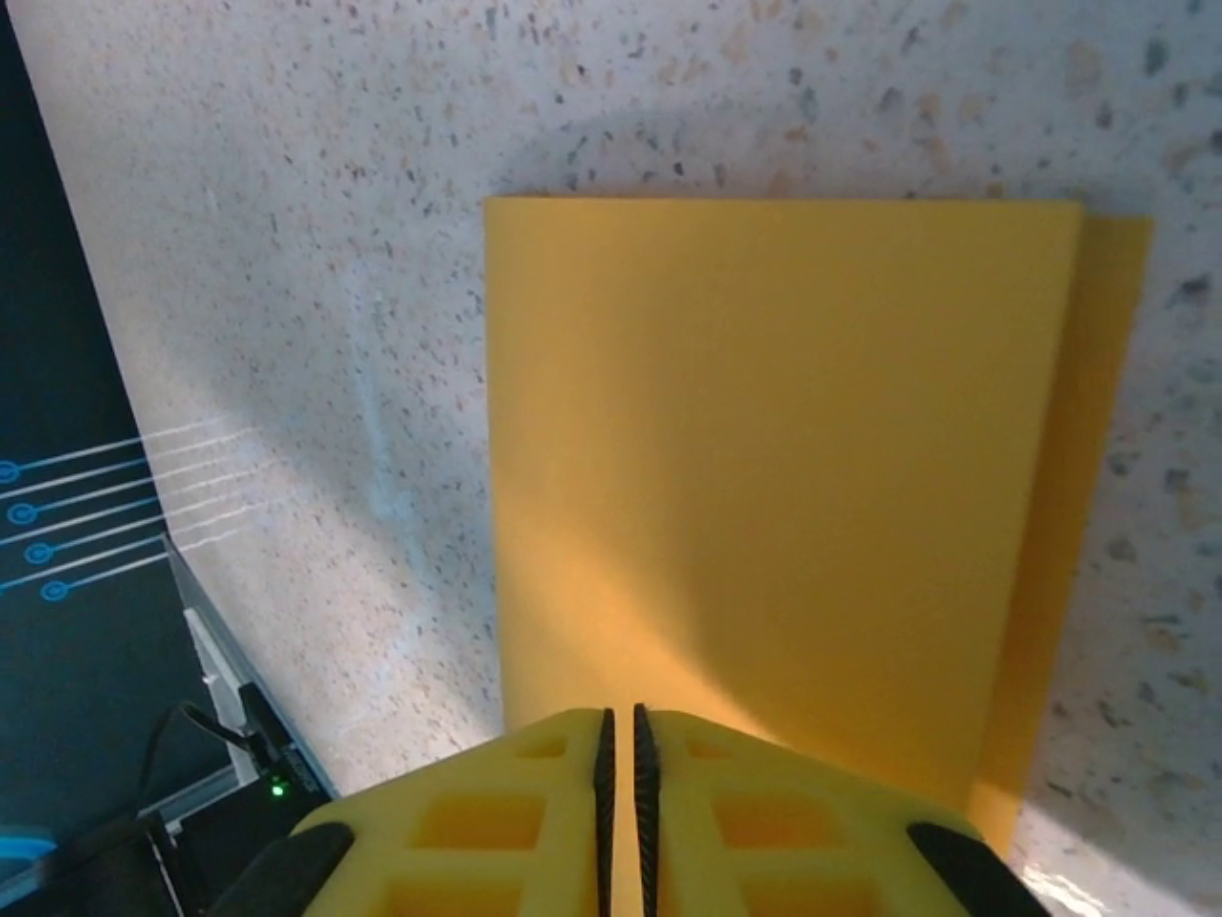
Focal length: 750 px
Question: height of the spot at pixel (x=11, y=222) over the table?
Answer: It's 0.032 m up.

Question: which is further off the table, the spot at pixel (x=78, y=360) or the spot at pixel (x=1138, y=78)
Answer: The spot at pixel (x=78, y=360) is higher.

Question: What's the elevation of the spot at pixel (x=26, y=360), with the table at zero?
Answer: It's 0.050 m up.

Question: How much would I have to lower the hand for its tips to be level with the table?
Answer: The tips are 0.028 m up.

